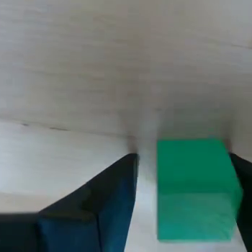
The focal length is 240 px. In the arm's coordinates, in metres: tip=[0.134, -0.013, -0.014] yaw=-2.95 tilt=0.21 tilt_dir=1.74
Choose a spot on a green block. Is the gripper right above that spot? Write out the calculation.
Green block: at (192, 187)
Where the gripper would land: (184, 160)
Offset right in the picture ≈ 0.001 m
Offset up in the picture ≈ 0.011 m (as if seen from straight overhead; perspective puts the point's pixel below the landing spot)
Picture right, in the arm's axes = (cos(yaw), sin(yaw)) = (cos(-2.95), sin(-2.95)) = (-0.982, -0.190)
Picture up, in the arm's axes = (-sin(yaw), cos(yaw)) = (0.190, -0.982)
Move = offset right × picture right + offset up × picture up = 0.001 × (-0.982, -0.190) + 0.011 × (0.190, -0.982) = (0.001, -0.011) m
Target = tip + move = (0.134, -0.013) + (0.001, -0.011) = (0.135, -0.024) m
Distance to move = √(0.001² + (-0.011)²) = 0.011 m
Lined up (within 0.02 m)? 0.011 < 0.02, so yes
